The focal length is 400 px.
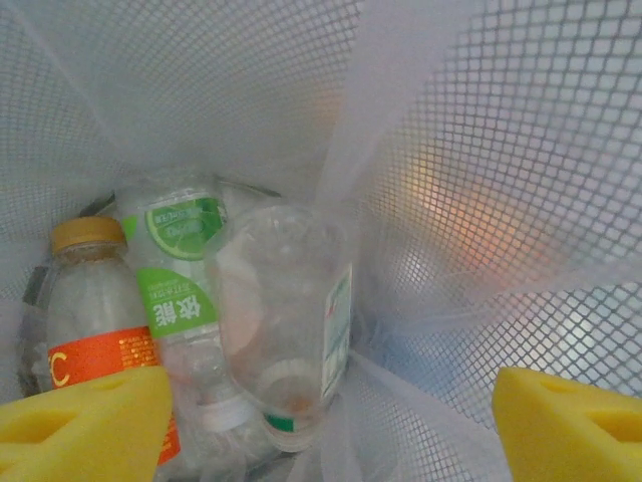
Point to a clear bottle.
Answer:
(286, 311)

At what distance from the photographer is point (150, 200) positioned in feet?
0.753

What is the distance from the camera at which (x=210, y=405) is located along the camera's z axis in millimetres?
229

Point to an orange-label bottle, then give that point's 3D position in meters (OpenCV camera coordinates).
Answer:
(95,301), at (-0.128, 0.033, 0.217)

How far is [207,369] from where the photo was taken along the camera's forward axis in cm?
22.6

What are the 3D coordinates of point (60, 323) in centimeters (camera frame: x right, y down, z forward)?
(-14.6, 4.5, 21.5)

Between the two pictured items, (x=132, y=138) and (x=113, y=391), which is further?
(x=132, y=138)

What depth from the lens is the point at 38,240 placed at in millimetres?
223

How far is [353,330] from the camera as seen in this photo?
0.265 meters

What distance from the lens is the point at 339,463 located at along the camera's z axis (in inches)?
8.91

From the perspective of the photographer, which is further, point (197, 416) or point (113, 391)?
point (197, 416)

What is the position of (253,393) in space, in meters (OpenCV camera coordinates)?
(-0.043, 0.089, 0.231)

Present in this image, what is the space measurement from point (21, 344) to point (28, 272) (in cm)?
4.4

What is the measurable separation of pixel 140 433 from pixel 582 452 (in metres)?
0.081

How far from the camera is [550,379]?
81mm

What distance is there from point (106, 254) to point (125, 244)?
12 millimetres

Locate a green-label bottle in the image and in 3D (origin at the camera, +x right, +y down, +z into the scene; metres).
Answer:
[181,271], at (-0.083, 0.017, 0.224)

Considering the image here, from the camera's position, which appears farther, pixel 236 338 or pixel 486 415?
pixel 236 338

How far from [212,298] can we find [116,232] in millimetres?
75

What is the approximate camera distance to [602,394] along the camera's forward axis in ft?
0.241
